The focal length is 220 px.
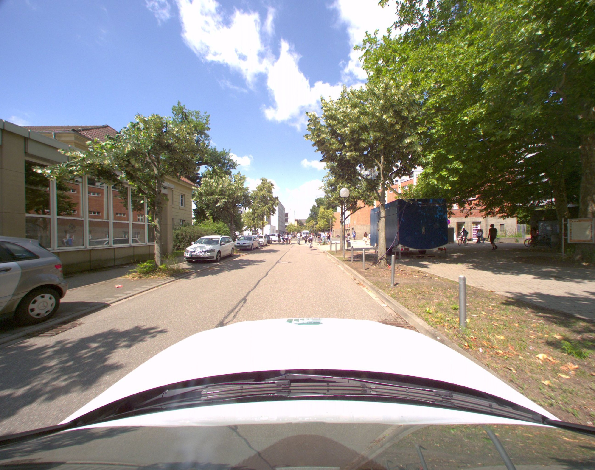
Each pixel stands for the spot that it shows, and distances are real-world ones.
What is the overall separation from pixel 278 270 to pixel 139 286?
4.79 meters

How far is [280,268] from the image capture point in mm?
10121

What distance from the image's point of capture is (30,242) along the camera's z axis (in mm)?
4180

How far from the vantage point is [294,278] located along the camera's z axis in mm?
7669

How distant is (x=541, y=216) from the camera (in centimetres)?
1843

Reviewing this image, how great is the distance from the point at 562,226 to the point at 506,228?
2428cm

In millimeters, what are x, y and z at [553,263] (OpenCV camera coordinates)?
(9355, 1088, 8263)

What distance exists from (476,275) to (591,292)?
6.97 ft

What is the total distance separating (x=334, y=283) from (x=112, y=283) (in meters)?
7.17

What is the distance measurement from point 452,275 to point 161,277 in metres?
9.72

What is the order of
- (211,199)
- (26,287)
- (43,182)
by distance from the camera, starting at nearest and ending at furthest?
(26,287) → (43,182) → (211,199)

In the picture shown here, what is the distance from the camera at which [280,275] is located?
8354 millimetres

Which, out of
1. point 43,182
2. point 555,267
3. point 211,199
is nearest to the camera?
point 555,267

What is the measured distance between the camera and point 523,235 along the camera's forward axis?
2657cm

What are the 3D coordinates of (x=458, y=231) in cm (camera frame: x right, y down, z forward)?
(2097, -33, 2974)

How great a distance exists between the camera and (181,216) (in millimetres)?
26679

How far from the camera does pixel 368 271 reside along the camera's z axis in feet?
26.7

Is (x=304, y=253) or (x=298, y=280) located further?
(x=304, y=253)

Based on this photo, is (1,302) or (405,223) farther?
(405,223)

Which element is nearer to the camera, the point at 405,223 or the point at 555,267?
the point at 555,267

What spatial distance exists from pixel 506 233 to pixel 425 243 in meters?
24.9

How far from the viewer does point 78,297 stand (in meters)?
5.52

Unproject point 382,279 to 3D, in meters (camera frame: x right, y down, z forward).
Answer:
(2.46, 1.39, 6.78)
